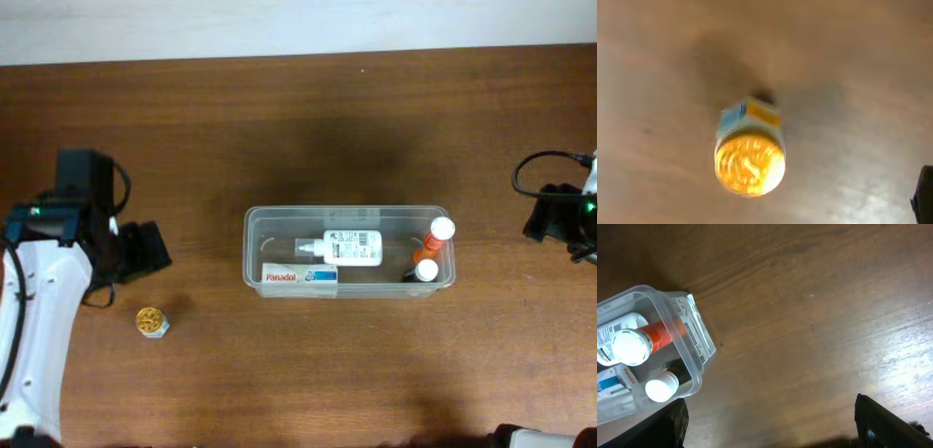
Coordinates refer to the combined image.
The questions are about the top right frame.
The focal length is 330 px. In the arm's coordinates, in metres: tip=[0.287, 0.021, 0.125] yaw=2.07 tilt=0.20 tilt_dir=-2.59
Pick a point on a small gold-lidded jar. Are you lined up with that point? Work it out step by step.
Small gold-lidded jar: pixel (749, 160)
Spot straight below the gripper: (759, 66)
Error right in the picture: about -0.005 m
Error up in the picture: about -0.042 m
Picture right, in the arm's axes = (cos(yaw), sin(yaw)) = (cos(2.07), sin(2.07)) = (-0.479, 0.878)
Picture up, in the arm's axes = (-sin(yaw), cos(yaw)) = (-0.878, -0.479)
Move = error right * picture right + error up * picture up = -0.005 * (-0.479, 0.878) + (-0.042) * (-0.878, -0.479) = (0.039, 0.016) m
Target = tip + move = (0.287, 0.021) + (0.039, 0.016) = (0.326, 0.037) m
Distance to move = sqrt(0.039^2 + 0.016^2) = 0.042 m
Lined up (within 0.02 m)? 0.042 >= 0.02, so no
